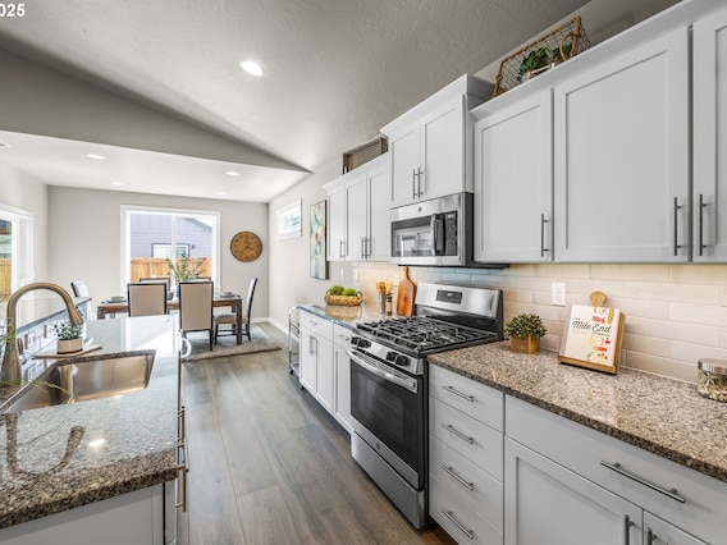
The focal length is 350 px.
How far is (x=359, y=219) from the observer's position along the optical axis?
325cm

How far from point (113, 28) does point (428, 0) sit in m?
2.71

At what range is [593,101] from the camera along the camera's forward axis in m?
1.38

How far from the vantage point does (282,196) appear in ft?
21.9

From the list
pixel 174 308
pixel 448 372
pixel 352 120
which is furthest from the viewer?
pixel 174 308

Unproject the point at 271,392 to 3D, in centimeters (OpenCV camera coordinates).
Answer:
(-93, 123, 366)

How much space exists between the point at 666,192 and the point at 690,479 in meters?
0.88

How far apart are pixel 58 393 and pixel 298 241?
4.34 m

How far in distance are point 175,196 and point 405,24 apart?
20.3 feet

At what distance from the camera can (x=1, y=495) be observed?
2.23ft

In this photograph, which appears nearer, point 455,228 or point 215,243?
point 455,228

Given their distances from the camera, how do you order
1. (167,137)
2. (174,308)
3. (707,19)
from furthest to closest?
(174,308) → (167,137) → (707,19)

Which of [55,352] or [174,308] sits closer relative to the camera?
[55,352]

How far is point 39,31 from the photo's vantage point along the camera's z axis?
3.22 metres

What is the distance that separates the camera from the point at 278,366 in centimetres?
454

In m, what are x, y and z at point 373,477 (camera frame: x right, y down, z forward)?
(0.06, 1.27, 2.18)

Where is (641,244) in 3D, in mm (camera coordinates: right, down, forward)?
(1005, -99, 1236)

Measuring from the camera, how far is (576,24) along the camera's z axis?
5.32 feet

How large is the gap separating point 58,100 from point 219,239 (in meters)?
3.81

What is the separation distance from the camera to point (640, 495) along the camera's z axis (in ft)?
3.16

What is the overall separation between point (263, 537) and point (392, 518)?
0.67 m

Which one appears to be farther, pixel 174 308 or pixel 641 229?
pixel 174 308

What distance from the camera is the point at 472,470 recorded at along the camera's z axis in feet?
4.99
